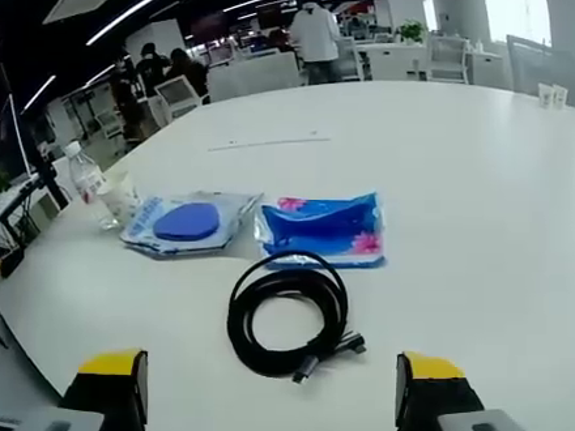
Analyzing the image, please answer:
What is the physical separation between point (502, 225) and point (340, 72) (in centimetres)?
279.0

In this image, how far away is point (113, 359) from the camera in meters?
0.079

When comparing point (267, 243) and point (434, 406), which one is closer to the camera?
point (434, 406)

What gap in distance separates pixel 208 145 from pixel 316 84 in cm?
236.5

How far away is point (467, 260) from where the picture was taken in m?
0.238

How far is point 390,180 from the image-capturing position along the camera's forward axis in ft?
1.237

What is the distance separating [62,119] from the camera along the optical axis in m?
3.544

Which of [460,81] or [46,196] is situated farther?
[460,81]

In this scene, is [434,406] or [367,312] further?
[367,312]

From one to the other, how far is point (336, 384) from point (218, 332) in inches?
4.64

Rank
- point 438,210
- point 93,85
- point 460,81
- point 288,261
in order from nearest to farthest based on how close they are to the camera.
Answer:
point 288,261, point 438,210, point 460,81, point 93,85

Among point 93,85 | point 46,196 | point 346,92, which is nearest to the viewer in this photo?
point 346,92

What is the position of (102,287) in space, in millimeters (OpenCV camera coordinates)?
(-257, 98, 312)

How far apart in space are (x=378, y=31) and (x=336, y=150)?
4.861m

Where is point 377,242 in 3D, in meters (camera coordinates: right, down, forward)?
(0.094, 0.027, 0.278)

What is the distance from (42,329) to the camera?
25.9cm

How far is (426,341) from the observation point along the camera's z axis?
18.5 cm

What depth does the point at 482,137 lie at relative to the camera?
1.463 ft

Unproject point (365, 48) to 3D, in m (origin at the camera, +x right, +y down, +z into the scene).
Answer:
(0.862, -1.809, 2.509)

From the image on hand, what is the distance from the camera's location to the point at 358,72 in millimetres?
2674

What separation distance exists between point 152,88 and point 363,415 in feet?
12.603

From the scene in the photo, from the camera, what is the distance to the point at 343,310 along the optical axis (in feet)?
0.705

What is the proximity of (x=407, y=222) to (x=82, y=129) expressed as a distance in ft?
18.200
